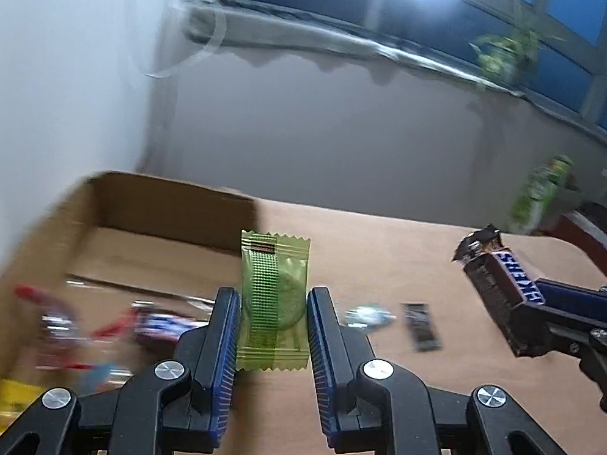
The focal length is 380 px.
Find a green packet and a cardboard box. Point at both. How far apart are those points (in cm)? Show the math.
Green packet: pixel (275, 260), depth ≈ 12.2 cm
Cardboard box: pixel (146, 232), depth ≈ 34.8 cm
Offset across the image ≈ 12.3 cm
Depth offset = 34.8 - 12.2 = 22.6 cm
Straight-line distance = √(offset across the image² + depth offset²) = √(12.3² + 22.6²) = 25.7 cm
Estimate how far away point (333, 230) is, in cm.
43.3
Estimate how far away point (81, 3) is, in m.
0.282
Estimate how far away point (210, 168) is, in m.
0.872
